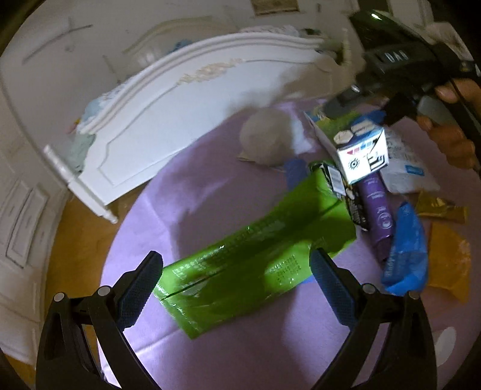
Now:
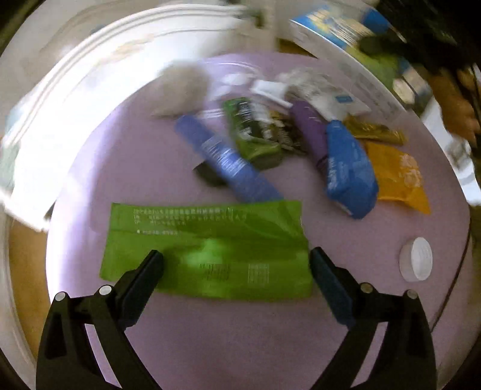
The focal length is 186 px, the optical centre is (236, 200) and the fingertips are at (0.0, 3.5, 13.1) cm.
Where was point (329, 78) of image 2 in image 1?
[405, 142]
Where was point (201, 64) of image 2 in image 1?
[289, 110]
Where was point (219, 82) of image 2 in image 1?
[306, 135]
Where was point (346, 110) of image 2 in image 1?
[417, 183]
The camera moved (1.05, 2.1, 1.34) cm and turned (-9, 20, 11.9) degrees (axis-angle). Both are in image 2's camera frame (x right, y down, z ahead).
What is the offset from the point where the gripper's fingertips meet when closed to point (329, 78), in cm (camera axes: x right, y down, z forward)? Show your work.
In image 1: (405, 142)
Lens distortion: too large to triangulate
Depth ≈ 17.9 cm
Right of the camera ≈ 12.1 cm
Down from the camera ≈ -15.8 cm
From the fingertips = (right, down, depth) − fingertips = (12.1, -15.8, 17.9) − (0.0, 3.5, 13.1) = (12.1, -19.3, 4.8) cm
Is that point where the fingertips would close? no
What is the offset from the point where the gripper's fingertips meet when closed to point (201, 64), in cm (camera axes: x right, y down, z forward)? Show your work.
In image 1: (289, 110)
Lens distortion: too large to triangulate
Depth ≈ 20.1 cm
Right of the camera ≈ -4.7 cm
Down from the camera ≈ -18.8 cm
From the fingertips = (right, down, depth) − fingertips = (-4.7, -18.8, 20.1) − (0.0, 3.5, 13.1) = (-4.7, -22.3, 7.0) cm
Is that point where the fingertips would close? no
